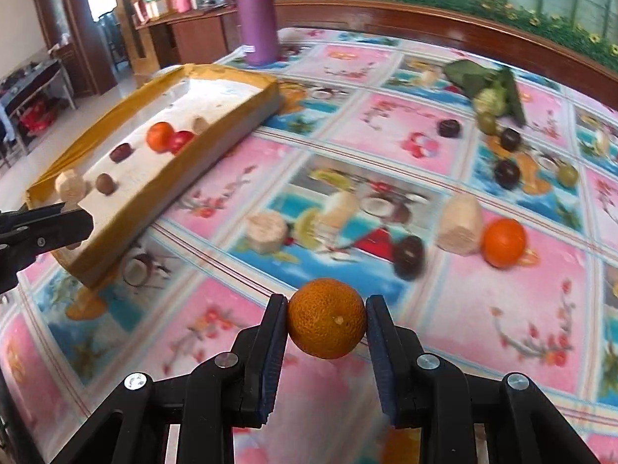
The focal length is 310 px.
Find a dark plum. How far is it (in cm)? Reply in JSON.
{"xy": [409, 257], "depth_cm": 18.2}
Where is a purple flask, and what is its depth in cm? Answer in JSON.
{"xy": [255, 4], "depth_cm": 38.6}
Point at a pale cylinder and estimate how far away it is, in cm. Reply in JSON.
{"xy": [462, 225], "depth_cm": 18.3}
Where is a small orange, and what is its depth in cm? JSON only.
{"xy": [326, 326], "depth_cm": 10.6}
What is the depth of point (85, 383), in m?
0.141
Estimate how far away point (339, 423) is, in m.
0.137
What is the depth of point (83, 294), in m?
0.192
